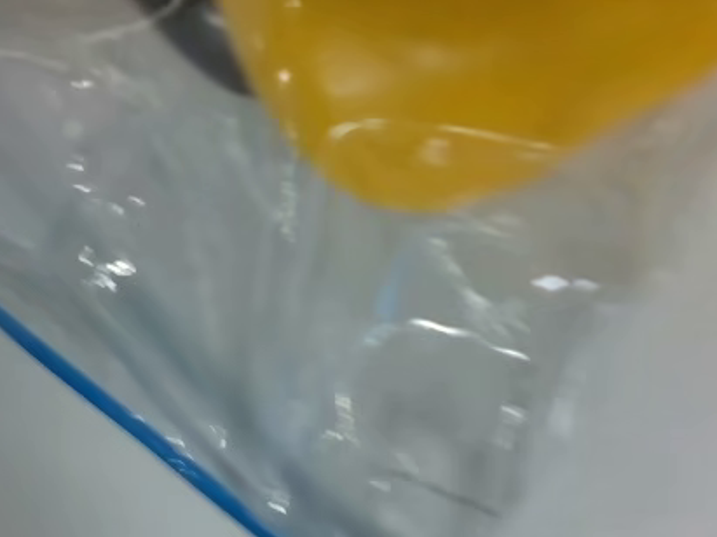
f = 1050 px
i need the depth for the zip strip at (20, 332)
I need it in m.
0.372
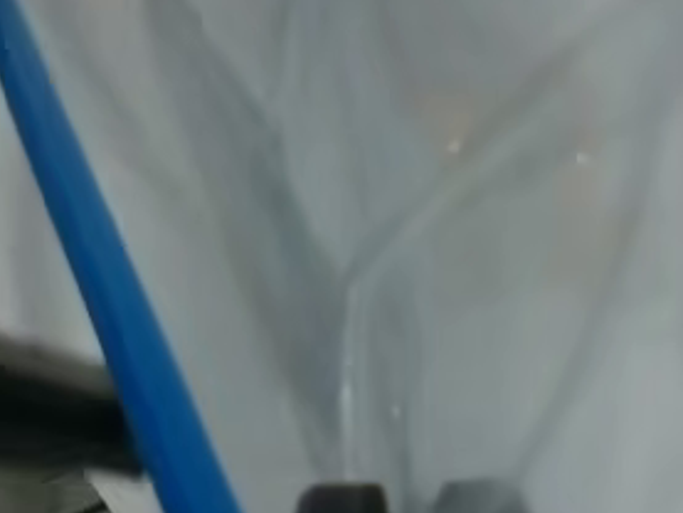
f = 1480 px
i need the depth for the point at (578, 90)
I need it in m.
0.285
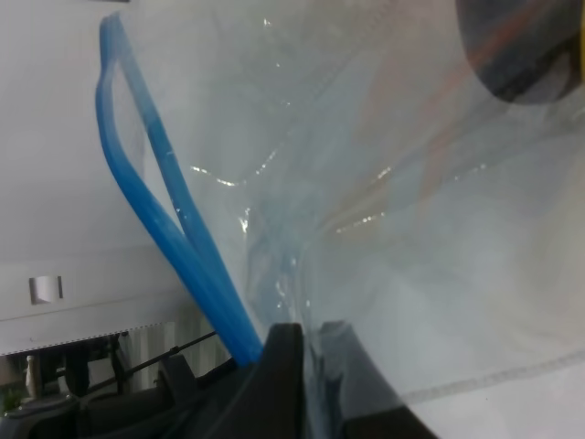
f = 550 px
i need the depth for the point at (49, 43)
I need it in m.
0.807
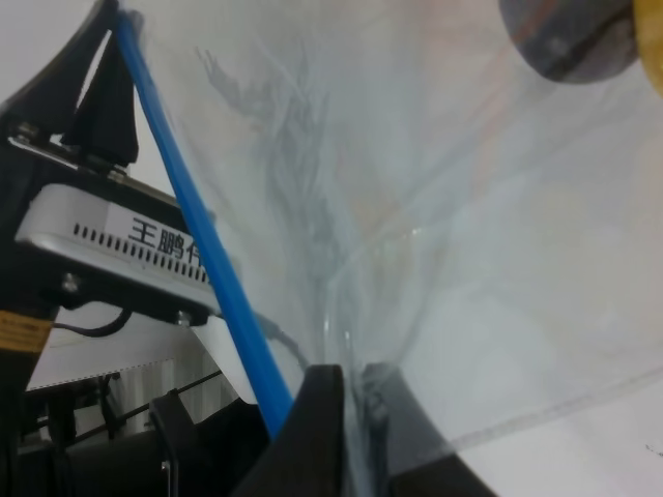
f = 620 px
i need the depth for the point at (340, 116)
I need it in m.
0.346
